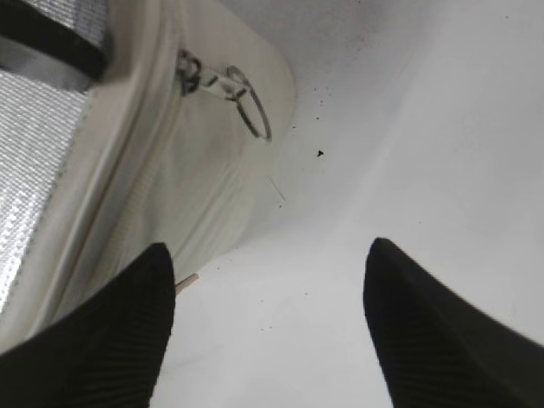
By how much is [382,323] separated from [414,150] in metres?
0.134

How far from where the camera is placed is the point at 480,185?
211 millimetres

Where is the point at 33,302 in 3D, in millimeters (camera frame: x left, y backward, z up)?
(70, -127, -29)

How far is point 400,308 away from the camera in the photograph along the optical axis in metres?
0.095

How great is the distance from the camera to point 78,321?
82 millimetres

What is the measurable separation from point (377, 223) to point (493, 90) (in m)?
0.086

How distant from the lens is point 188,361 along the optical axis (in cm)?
27.0

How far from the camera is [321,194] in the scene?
23.6cm

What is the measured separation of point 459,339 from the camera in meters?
0.073

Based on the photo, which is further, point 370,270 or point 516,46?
point 516,46

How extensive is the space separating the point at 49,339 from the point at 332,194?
0.577ft

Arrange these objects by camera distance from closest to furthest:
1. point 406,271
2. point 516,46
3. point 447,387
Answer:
point 447,387
point 406,271
point 516,46

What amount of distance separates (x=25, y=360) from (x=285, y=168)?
184 mm

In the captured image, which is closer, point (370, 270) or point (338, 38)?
point (370, 270)

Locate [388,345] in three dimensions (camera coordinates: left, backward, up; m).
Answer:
(-0.028, -0.104, -0.034)

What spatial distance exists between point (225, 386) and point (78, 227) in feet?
0.578

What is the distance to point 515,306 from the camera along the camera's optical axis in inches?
8.31

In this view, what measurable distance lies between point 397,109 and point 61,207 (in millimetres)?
166

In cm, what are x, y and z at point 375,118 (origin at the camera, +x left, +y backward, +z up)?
(-5.5, -22.3, 4.5)

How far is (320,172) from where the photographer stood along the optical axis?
0.235 m

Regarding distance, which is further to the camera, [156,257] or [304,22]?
[304,22]

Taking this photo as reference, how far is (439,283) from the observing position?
93 mm

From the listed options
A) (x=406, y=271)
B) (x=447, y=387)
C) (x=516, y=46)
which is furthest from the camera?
(x=516, y=46)
